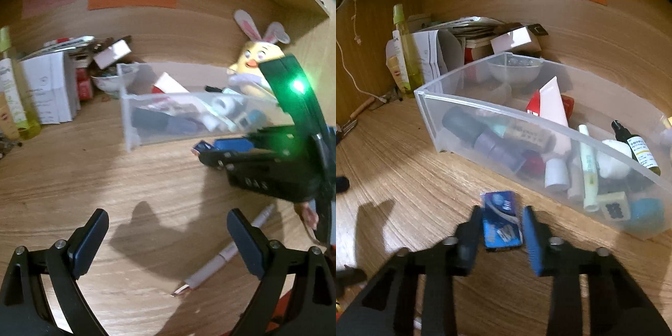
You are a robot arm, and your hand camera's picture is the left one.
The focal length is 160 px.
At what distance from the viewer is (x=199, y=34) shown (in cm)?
31.6

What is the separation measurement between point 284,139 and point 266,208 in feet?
0.276

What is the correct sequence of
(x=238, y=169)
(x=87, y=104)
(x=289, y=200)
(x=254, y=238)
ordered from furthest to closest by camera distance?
(x=87, y=104) > (x=238, y=169) > (x=289, y=200) > (x=254, y=238)

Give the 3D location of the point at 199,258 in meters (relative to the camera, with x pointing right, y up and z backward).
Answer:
(0.028, -0.082, -0.129)

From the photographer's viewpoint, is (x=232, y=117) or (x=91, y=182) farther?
(x=232, y=117)

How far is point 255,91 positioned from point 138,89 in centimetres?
23.6

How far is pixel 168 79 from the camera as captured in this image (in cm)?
26.6

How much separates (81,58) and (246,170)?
1.031 feet

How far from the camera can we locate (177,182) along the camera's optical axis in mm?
183

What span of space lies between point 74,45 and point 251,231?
324 millimetres

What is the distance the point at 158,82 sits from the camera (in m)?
0.278

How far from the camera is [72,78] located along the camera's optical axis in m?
0.220

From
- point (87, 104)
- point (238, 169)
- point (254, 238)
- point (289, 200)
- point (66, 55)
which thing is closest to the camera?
point (254, 238)

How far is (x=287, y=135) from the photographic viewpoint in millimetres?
145

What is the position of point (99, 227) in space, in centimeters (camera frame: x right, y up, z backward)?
(-4.3, -3.7, -9.0)

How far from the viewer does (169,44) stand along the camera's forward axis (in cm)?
32.7

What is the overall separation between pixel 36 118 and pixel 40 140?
0.054 m

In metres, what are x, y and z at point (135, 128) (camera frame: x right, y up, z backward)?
(-0.039, 0.047, -0.190)

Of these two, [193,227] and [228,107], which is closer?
[193,227]

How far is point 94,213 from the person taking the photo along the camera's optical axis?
0.096 meters

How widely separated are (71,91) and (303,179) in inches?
13.08

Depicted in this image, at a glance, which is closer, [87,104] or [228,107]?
[228,107]

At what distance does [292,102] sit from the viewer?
0.252ft
